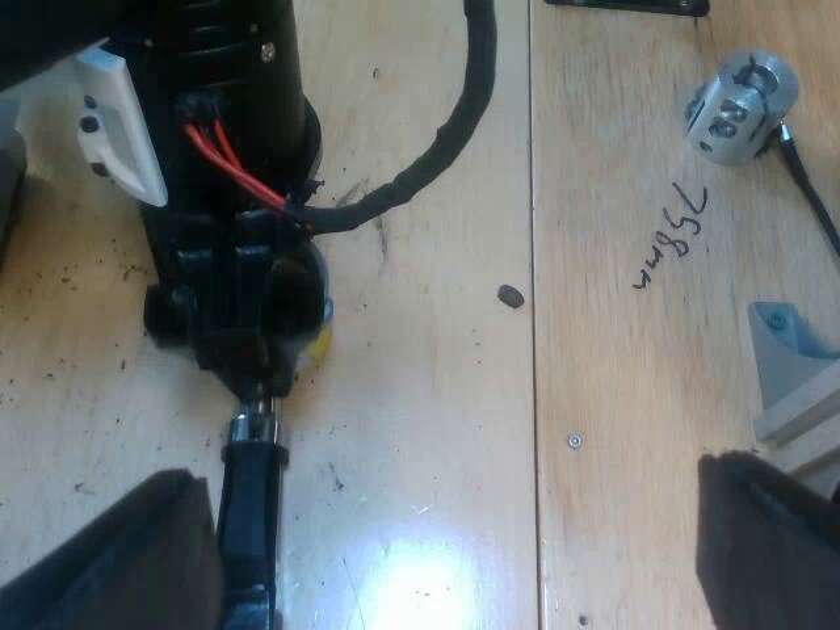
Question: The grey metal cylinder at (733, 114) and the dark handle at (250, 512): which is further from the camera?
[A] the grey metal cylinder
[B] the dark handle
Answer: [A] the grey metal cylinder

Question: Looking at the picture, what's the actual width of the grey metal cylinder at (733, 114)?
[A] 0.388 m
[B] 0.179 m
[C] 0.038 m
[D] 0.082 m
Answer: [C] 0.038 m

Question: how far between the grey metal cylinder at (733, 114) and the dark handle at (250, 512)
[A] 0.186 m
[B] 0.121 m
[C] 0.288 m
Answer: [C] 0.288 m

